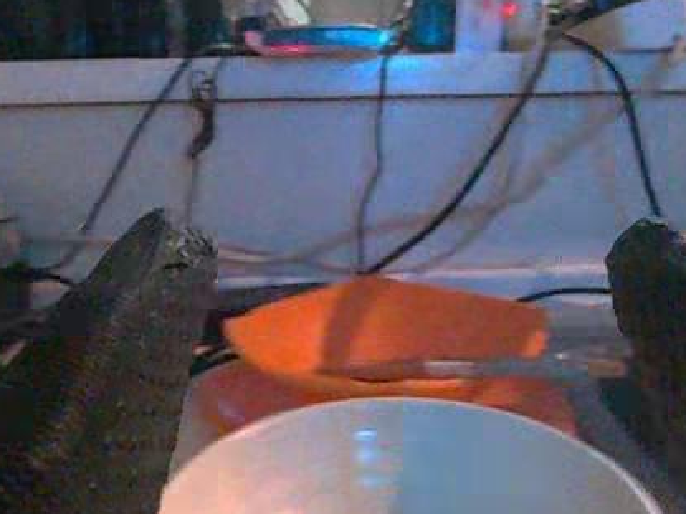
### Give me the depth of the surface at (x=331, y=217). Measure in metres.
about 0.584 metres

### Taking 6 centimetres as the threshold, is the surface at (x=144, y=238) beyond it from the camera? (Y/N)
Y

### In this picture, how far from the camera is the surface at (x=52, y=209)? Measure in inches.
about 23.2 inches

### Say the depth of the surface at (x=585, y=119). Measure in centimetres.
about 56.6 centimetres

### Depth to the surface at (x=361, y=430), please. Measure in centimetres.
about 29.2 centimetres

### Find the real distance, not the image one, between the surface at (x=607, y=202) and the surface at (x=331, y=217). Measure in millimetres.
about 245 millimetres

